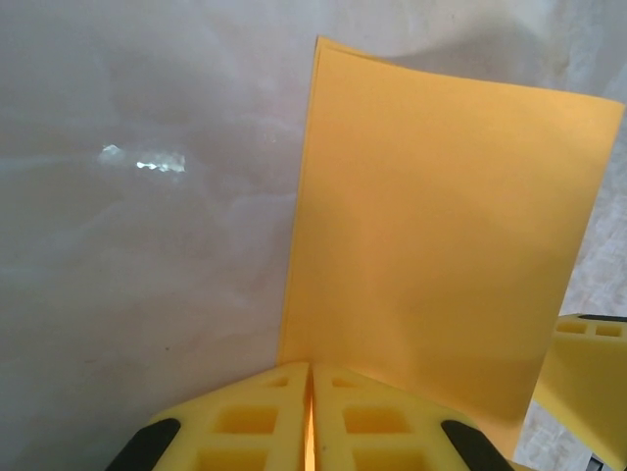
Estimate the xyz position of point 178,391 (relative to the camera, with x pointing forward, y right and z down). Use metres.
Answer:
(0.073, -0.024, 0.029)

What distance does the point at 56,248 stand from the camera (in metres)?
0.054

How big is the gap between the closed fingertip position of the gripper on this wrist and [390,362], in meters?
0.024

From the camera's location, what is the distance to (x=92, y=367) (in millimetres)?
61

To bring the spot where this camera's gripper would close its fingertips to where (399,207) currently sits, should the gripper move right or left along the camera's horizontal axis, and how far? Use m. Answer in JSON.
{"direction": "right", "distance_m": 0.021}

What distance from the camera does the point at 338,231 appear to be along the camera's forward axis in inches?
3.35

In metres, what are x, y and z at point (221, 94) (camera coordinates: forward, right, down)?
(0.062, -0.014, -0.023)

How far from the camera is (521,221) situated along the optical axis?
99 millimetres

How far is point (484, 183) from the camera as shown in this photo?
0.312 ft

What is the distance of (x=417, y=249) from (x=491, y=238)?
0.067 ft

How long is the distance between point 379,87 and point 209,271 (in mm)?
51

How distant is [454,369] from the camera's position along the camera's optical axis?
0.360 feet

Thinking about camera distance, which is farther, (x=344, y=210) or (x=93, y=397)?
(x=344, y=210)

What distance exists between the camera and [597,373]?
0.126 m

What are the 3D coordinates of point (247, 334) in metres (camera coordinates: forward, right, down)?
(0.079, -0.012, 0.020)

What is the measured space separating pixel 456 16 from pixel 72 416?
114mm

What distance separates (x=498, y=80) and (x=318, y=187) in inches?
2.74

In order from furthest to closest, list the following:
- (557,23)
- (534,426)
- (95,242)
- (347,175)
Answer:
1. (534,426)
2. (557,23)
3. (347,175)
4. (95,242)

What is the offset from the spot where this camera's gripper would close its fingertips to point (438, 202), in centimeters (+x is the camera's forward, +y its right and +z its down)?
(0.1, 3.1, -4.3)

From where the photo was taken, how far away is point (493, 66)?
0.349 feet

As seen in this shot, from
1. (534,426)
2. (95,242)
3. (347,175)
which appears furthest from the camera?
(534,426)

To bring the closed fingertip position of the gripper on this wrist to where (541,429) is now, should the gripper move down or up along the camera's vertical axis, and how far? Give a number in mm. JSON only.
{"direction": "down", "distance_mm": 96}

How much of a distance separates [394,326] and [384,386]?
2.6 cm

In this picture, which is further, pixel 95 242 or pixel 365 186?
pixel 365 186

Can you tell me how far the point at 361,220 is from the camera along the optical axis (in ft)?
0.287

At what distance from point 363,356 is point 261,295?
0.120 feet

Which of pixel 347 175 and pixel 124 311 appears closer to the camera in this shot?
pixel 124 311
